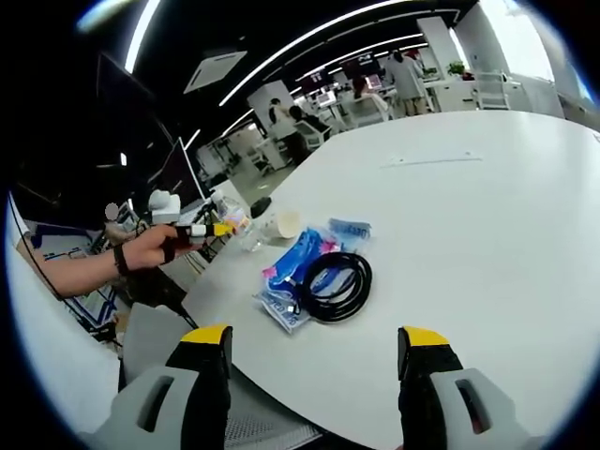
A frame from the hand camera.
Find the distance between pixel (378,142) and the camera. Roughly 69.6 cm
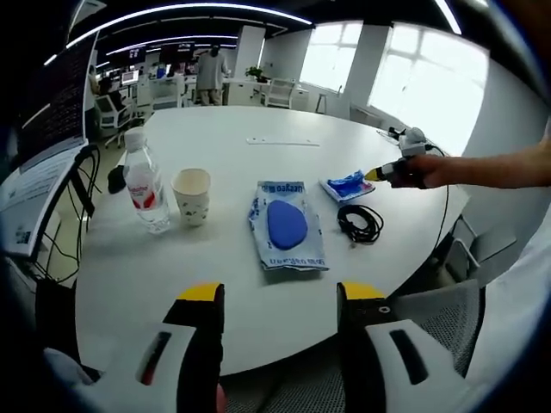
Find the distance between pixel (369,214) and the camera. Roughly 40.4 cm
